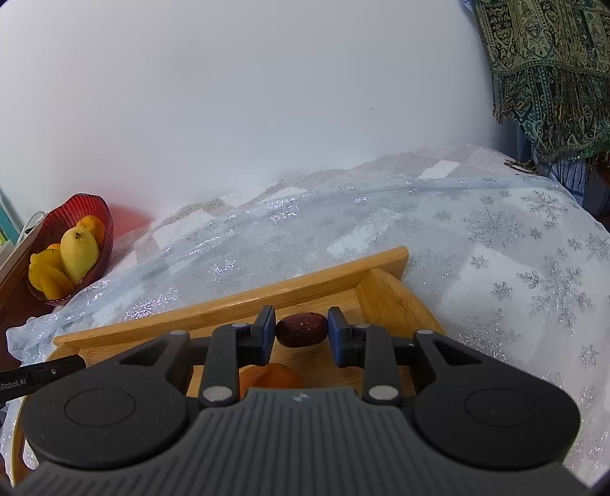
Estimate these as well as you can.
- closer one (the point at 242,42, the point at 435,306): point at 435,306
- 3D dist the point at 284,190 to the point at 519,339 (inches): 14.6
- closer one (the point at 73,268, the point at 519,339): point at 519,339
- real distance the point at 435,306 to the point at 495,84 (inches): 16.2
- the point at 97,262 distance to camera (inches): 14.3
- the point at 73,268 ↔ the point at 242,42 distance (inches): 17.0
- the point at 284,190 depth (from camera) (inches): 17.1
